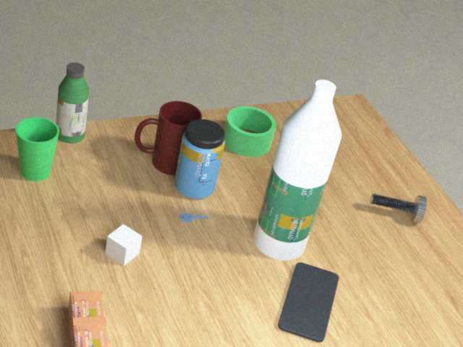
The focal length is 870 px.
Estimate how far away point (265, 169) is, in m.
1.579
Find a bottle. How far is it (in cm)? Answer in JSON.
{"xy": [299, 176], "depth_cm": 129.5}
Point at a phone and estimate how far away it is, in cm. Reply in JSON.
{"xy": [309, 302], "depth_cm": 133.3}
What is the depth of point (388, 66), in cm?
342.9
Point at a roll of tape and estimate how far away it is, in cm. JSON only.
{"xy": [252, 123], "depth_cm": 165.3}
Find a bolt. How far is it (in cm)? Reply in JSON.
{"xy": [403, 205], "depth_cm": 152.2}
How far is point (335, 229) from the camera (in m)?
1.487
